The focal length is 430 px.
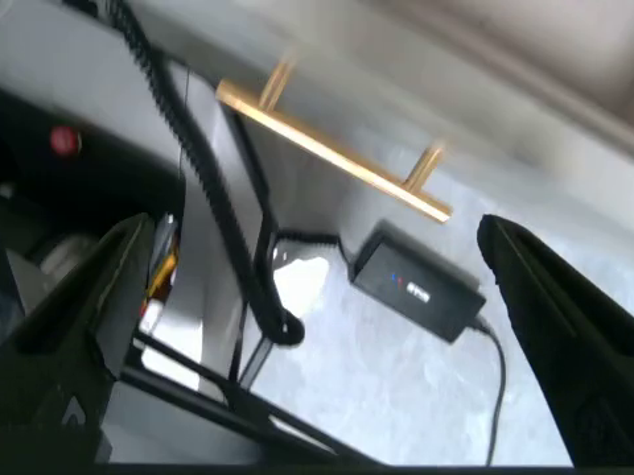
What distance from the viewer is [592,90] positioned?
0.999 ft

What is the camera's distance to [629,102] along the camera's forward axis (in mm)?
290

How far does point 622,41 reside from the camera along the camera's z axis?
0.965ft

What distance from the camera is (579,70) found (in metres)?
0.302

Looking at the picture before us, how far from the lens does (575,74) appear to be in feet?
0.991

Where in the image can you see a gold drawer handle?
[330, 151]

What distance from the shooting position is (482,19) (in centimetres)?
29.1
